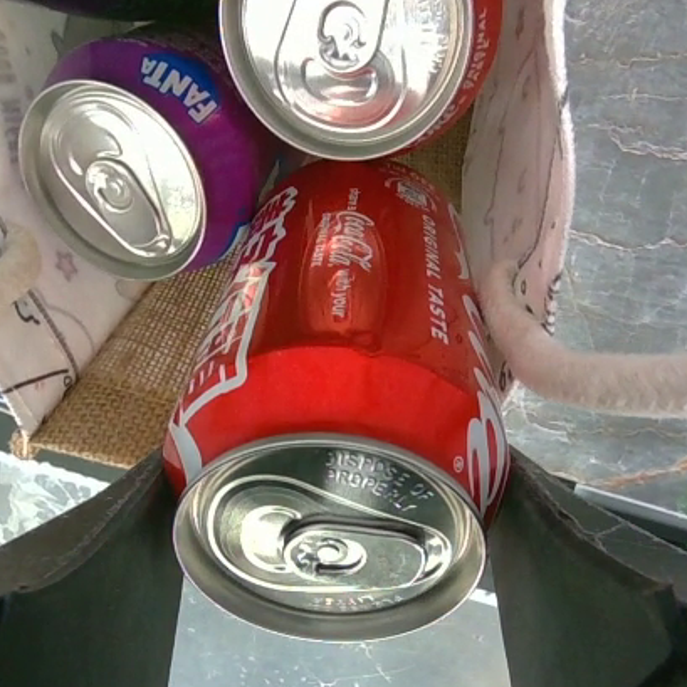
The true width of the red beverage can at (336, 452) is 58 mm.
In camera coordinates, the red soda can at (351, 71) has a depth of 142 mm.
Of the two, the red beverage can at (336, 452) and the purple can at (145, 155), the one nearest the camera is the red beverage can.
